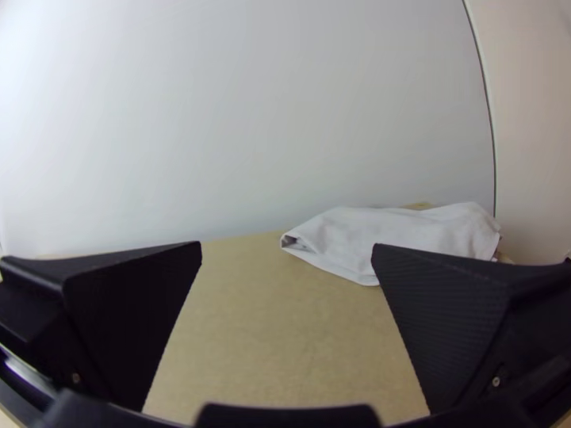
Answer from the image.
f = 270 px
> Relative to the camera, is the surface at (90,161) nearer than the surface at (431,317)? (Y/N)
N
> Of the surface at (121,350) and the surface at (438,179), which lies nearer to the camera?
the surface at (121,350)
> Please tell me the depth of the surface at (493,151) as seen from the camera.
0.561 m
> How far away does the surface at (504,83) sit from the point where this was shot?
0.460 m
